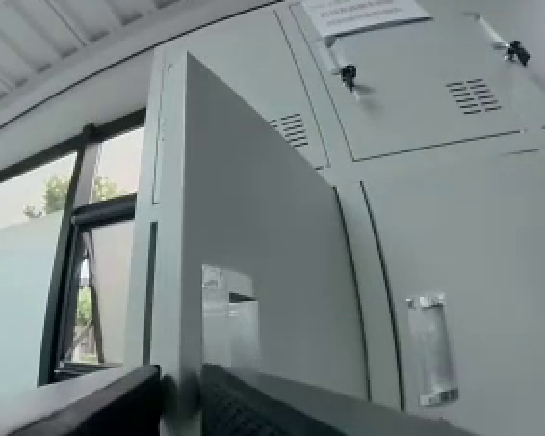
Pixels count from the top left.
- The surface at (129,184) is how far from the surface at (41,319)? (Unit: centimetres)
- 87.9 cm.
- Camera-wise, the surface at (131,120) or the surface at (41,319), which is closer?
- The surface at (41,319).
- Tell me the distance between the surface at (108,78) and the surface at (380,218). (Unit: centimetres)
- 162.9 cm.
- Depth difference? the surface at (108,78) vs. the surface at (399,259). (Unit: centimetres)
- 103.5 cm.
- Relative to the camera, is the surface at (411,56) nearer than the surface at (129,184)? Return a boolean.
- True
